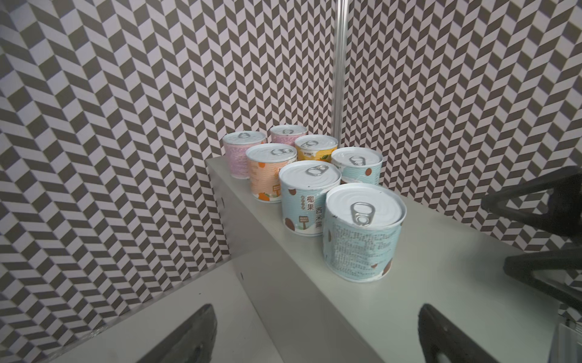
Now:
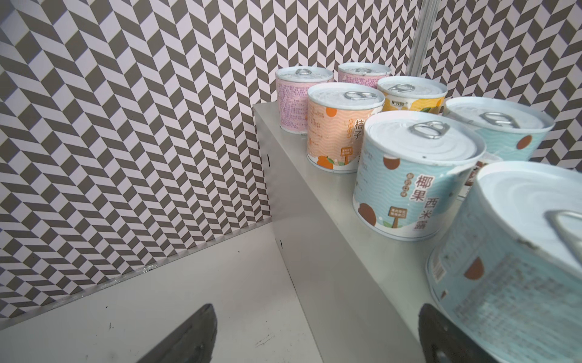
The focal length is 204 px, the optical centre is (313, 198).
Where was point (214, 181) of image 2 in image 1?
[170, 228]
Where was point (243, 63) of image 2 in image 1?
[194, 126]
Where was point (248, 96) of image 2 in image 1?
[200, 151]
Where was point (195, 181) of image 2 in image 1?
[151, 231]
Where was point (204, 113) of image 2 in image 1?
[159, 170]
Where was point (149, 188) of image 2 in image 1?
[101, 245]
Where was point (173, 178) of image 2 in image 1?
[128, 231]
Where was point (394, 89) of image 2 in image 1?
[305, 145]
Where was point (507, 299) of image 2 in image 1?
[339, 244]
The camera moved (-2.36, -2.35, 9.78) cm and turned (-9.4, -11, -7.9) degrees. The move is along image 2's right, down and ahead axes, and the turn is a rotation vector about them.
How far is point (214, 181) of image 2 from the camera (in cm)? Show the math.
Match in image 1: (170, 228)
Lens distortion: small
With the camera's turn undone = (170, 228) rotated by (9.4, 11, 7.9) degrees = (222, 178)
Parallax in x = 222 - 214 = 8 px, too small to triangulate
Depth by eye ≈ 51.7 cm
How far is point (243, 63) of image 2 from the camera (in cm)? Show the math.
Match in image 1: (194, 126)
Lens distortion: small, but non-square pixels can throw off triangulation
Depth by eye ≈ 41.6 cm
